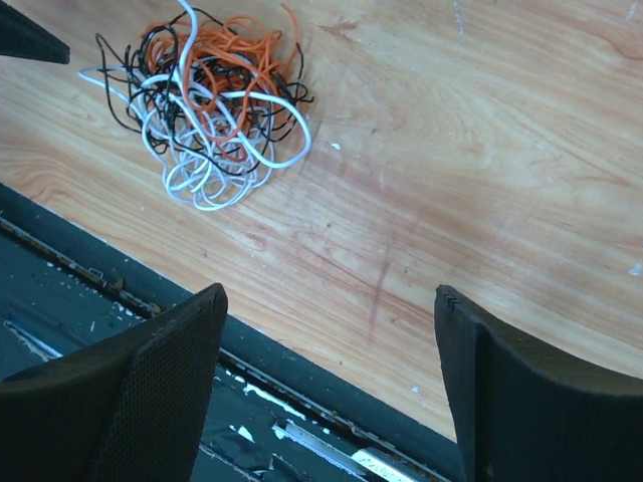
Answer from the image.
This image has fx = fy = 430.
> Estimate the true distance between the surface at (477,268) and the surface at (352,146). Measure in inches. Number only.
4.3
> Estimate the true distance between the surface at (506,402) and the surface at (104,145). Measure in inches. Number only.
12.9
> Estimate the true distance between the surface at (208,181) and the surface at (464,63). Measure in inches. Number only.
7.1
> In this picture, how far from the camera is the surface at (477,268)? Measure in inches. Number only.
10.1
> Who is nearer to the camera, the surface at (506,402) or the surface at (352,146)?
surface at (506,402)
